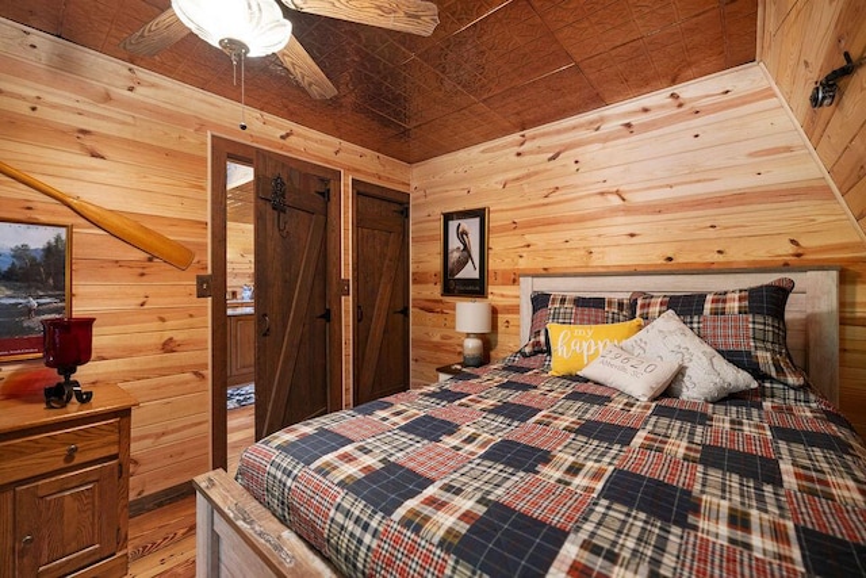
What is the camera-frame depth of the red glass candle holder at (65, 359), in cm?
156.5
